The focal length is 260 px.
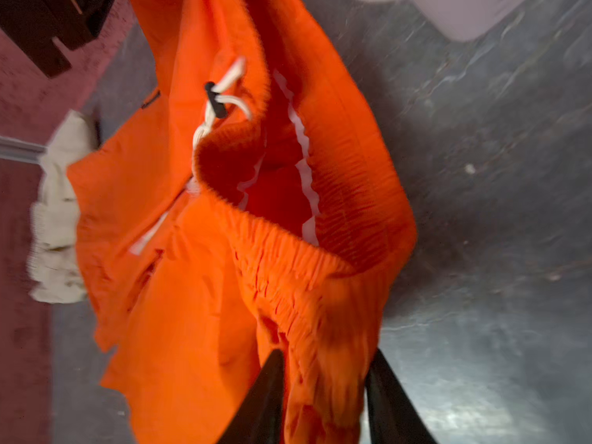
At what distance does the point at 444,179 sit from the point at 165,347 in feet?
1.070

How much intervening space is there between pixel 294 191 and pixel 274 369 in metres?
0.109

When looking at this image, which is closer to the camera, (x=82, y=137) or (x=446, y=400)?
(x=446, y=400)

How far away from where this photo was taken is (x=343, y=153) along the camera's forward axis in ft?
0.536

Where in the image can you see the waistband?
[296, 261]

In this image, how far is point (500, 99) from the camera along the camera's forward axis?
13.4cm

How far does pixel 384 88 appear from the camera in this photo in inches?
6.98

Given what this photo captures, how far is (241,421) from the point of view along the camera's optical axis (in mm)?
67

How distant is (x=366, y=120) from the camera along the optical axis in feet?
0.527

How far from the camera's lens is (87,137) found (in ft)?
1.656

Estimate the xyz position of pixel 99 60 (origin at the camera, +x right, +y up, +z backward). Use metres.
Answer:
(-0.388, 0.303, -0.553)

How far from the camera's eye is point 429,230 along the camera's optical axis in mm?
155

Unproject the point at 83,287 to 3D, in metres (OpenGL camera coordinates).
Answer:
(-0.350, -0.101, -0.478)

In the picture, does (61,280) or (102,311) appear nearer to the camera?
(102,311)

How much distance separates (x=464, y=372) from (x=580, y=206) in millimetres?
100

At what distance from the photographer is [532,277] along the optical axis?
0.123 meters

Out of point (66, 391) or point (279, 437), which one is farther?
point (66, 391)

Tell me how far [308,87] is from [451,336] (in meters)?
0.174
